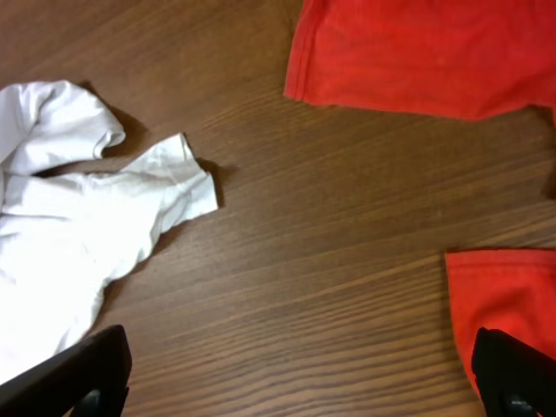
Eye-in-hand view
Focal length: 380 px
Would a 10 centimeters advance of the TCP along its approach vector fall short of the white cloth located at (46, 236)? Answer: yes
Where is the white cloth left-right relative to the gripper fingers, and how far, in cm? Digits only. Count right as positive. Answer: -24
